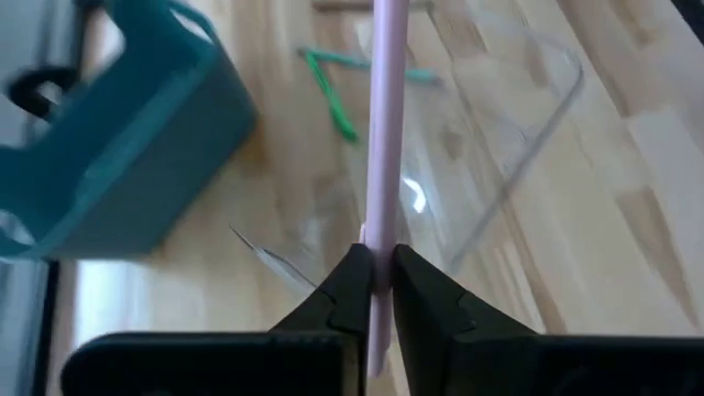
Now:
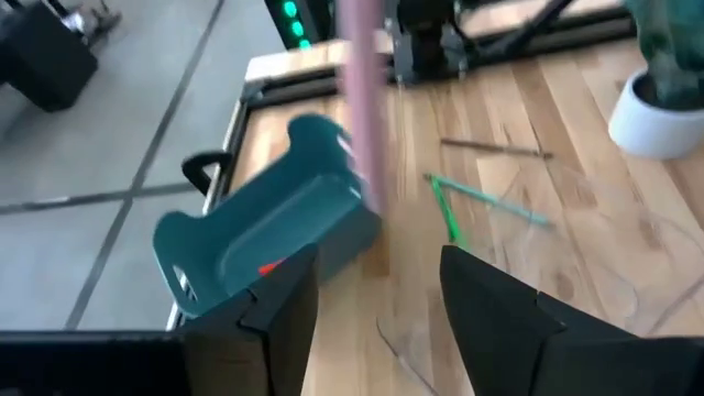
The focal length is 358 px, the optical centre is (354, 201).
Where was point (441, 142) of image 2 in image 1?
[315, 9]
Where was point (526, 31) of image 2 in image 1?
out of view
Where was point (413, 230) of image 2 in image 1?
[291, 116]
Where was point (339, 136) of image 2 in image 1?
[177, 13]
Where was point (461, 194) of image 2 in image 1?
[340, 64]
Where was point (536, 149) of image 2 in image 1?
[417, 1]
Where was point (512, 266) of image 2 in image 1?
[398, 133]
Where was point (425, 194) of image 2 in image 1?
[301, 72]
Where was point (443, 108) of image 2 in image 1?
out of view
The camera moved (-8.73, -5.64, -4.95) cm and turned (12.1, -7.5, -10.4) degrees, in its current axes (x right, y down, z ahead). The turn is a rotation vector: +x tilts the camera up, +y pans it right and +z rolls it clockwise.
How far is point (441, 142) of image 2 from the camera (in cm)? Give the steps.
In image 1: (315, 9)
Lens distortion: small
With the camera's turn undone = (315, 9) rotated by (-12.1, 7.5, 10.4) degrees = (389, 98)
Parallax in x = 389 - 441 = -52 px
Pixels from centre = 389 - 354 = 35 px
Depth = (focal length × move right - pixels from centre × move ahead) / parallax = (358 × (-8.73) - 35 × (-4.95)) / (-52) = (-3125.34 - (-173.25)) / (-52) = -2952.09 / (-52) = 56.8 cm
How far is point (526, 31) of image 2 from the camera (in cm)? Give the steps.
In image 1: out of view, so can't triangulate
Depth by eye ≈ 57.4 cm
